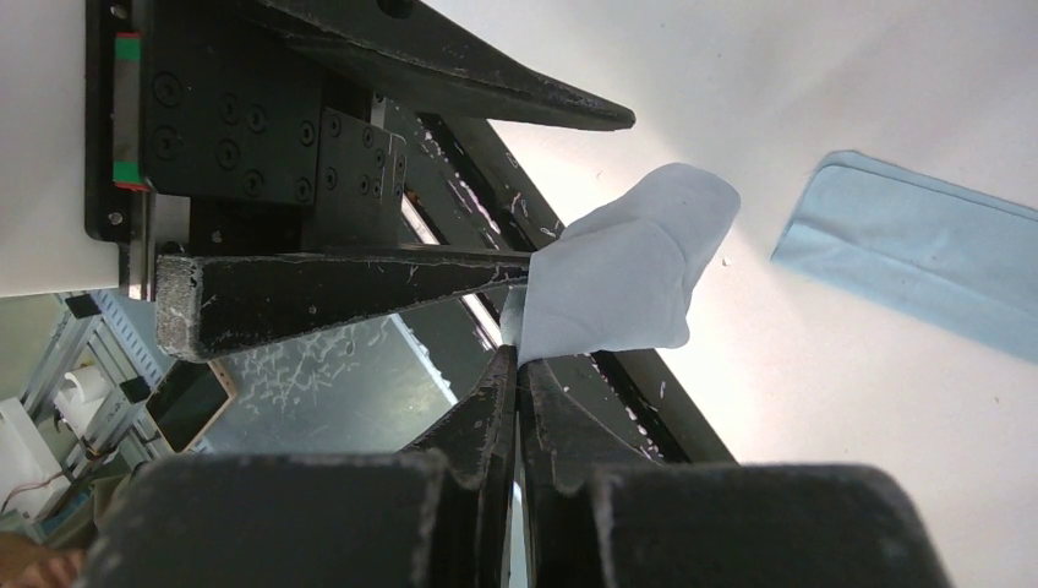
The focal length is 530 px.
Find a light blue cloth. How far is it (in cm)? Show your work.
Pixel: (921, 244)
Endpoints: (904, 311), (952, 185)
Apparent span = sqrt((952 - 904)**2 + (311 - 185)**2) = 135 px
Real span ~ 6.8 cm
Depth = focal length * real span / apparent span = 530 * 6.8 / 135 = 26.7 cm
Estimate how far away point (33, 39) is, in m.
0.091
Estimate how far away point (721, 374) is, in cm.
33.5
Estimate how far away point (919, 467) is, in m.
0.298
